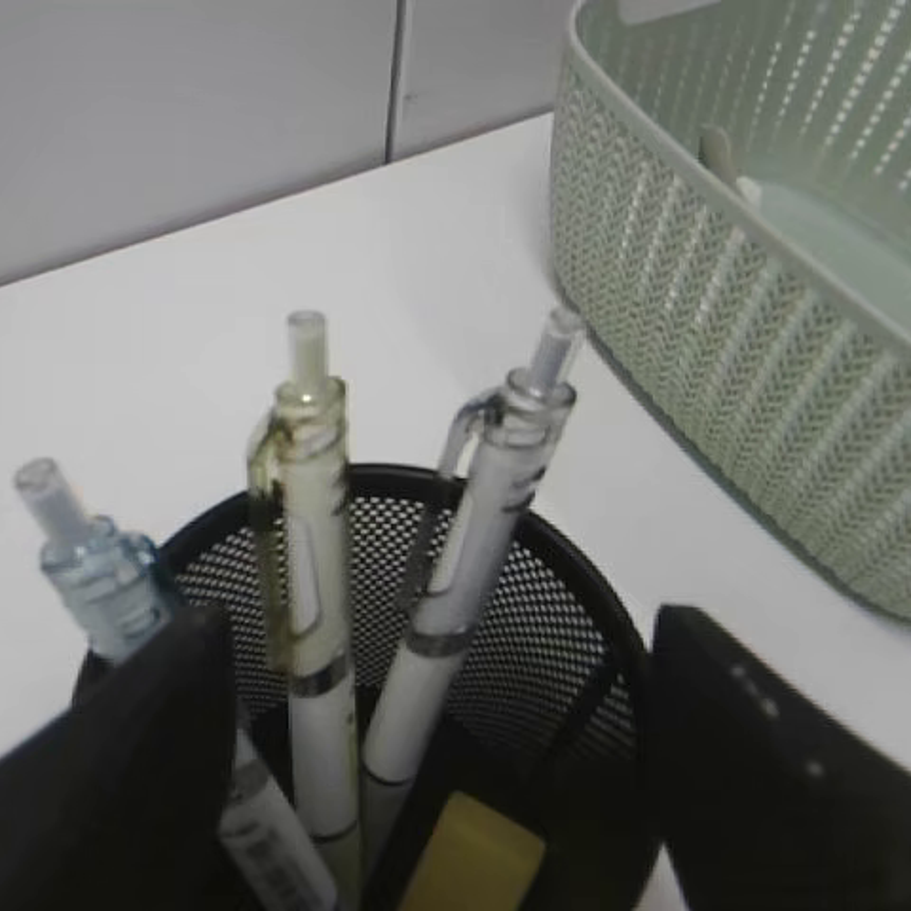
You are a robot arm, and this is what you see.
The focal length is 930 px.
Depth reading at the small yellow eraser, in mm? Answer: 179 mm
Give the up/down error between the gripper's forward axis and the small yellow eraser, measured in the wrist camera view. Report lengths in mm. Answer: 62 mm down
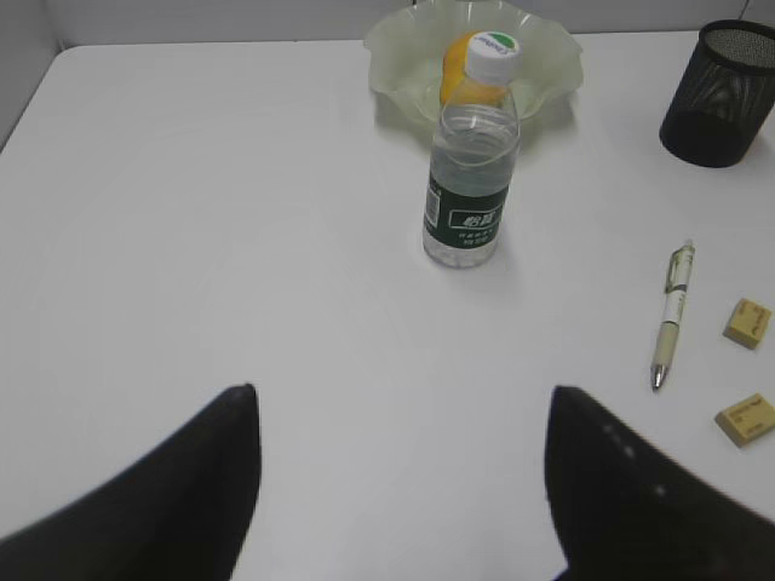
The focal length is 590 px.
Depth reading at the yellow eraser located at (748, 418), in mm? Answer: 363 mm
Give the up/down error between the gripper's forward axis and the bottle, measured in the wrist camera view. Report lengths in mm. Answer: 12 mm up
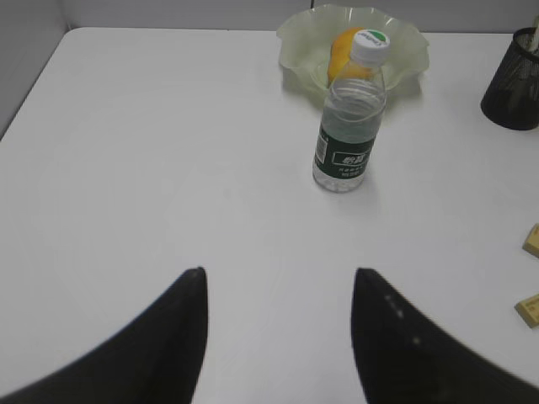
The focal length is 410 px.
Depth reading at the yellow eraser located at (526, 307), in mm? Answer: 363 mm
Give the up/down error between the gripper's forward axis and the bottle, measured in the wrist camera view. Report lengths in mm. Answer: 11 mm up
